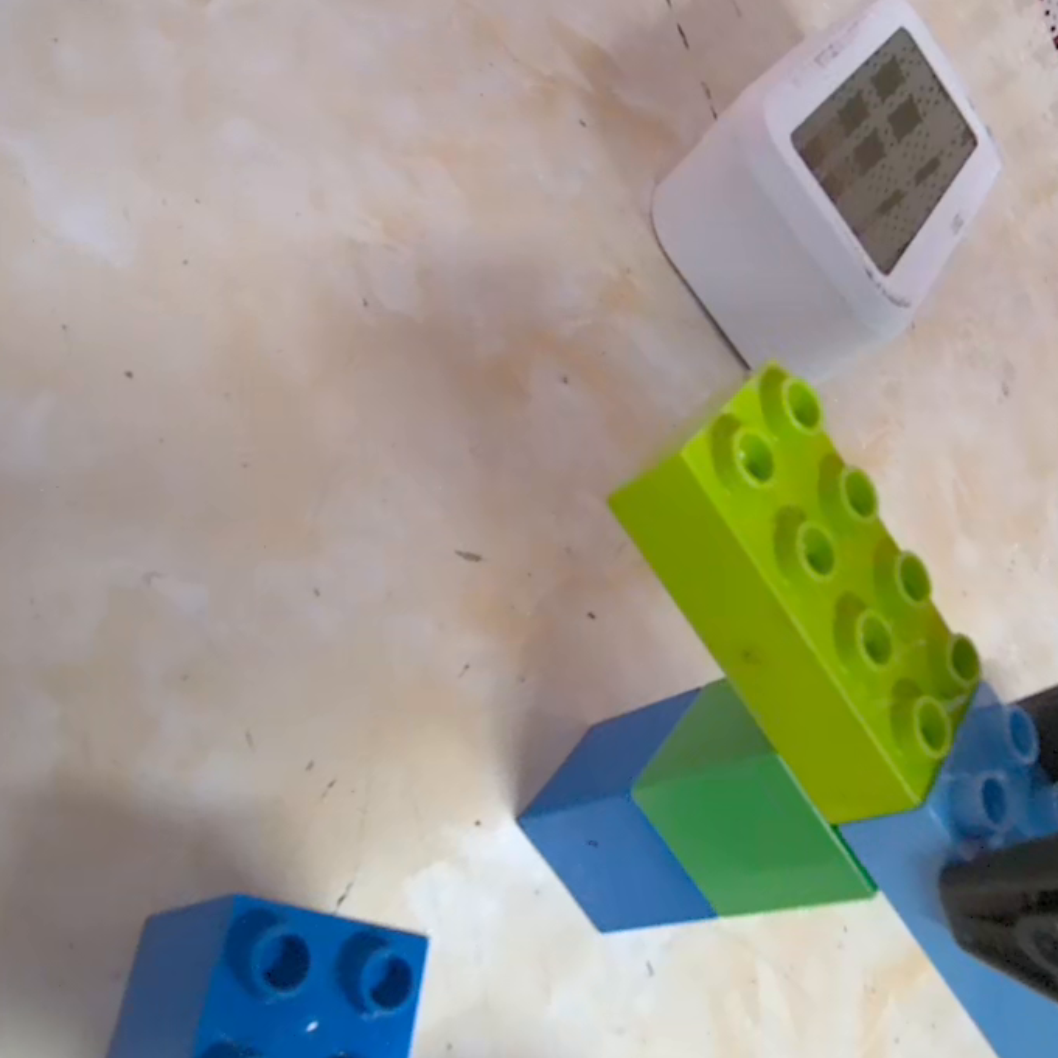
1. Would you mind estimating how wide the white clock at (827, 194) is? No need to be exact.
~0.07 m
